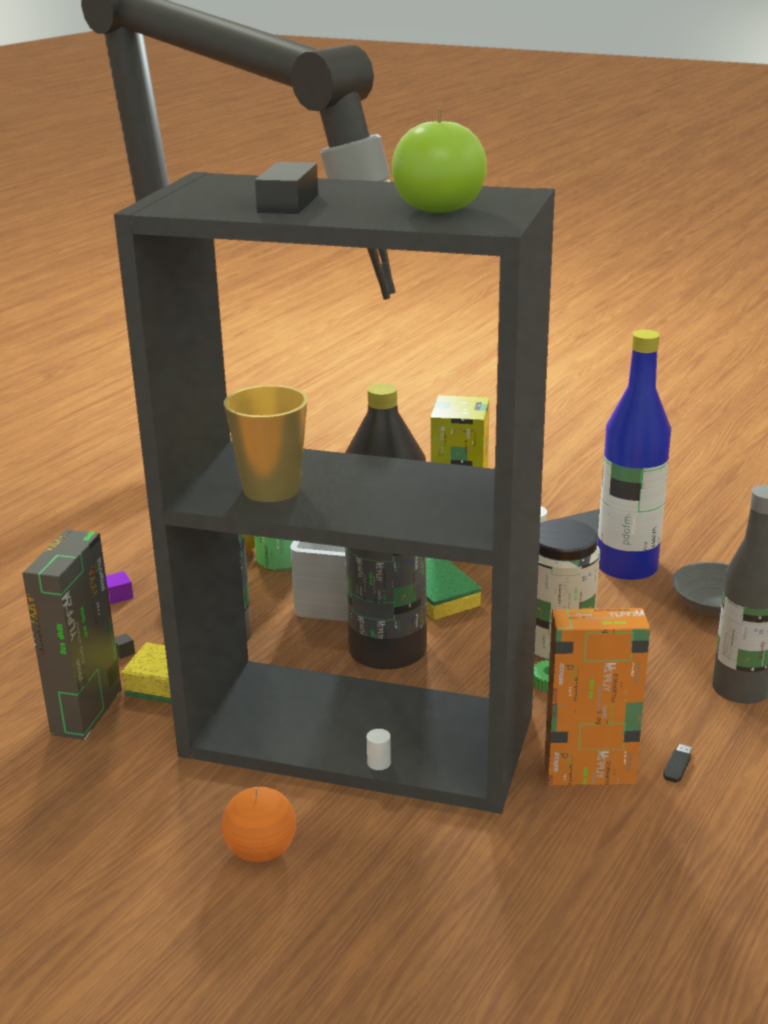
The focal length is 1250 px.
Question: I'd like the distance from the camera to the USB stick at pixel (677,764). Answer in m. Use a full sentence.
Answer: The USB stick at pixel (677,764) lies at roughly 1.21 m from the camera.

Question: camera to the cap at pixel (378,749) distance pls
Answer in m. Use a full sentence.
Answer: The z-distance from the camera to the cap at pixel (378,749) is 1.18 m.

Question: From this vantage point, how far off is the box at pixel (73,633)? Answer in m. Use a full sentence.
Answer: The photo places the box at pixel (73,633) at a depth of 1.22 m.

Question: What distance is the spot at (565,400) from the camera at? Answer in m. Tell me briefly.
Answer: The spot at (565,400) is at a depth of 2.04 m.

Question: Which sits in front relative to the camera, the spot at (5,481) or the spot at (358,651)? Use a full sentence.
Answer: Weighing the spot at (5,481) against the spot at (358,651) for camera distance, the nearer is the spot at (358,651).

Question: At what distance from the camera does the spot at (744,598) appear? Answer in m. Use a full sentence.
Answer: The photo places the spot at (744,598) at a depth of 1.25 m.

Question: Estimate the true distance between the spot at (436,530) and the USB stick at pixel (677,764). Answer in m. Use a full sentence.
Answer: The direct distance between the spot at (436,530) and the USB stick at pixel (677,764) works out to 0.36 m.

Question: Determine whether the spot at (436,530) or the spot at (183,27) is closer to the camera. Use a full sentence.
Answer: Of the spot at (436,530) and the spot at (183,27), the camera is closer to the spot at (436,530).

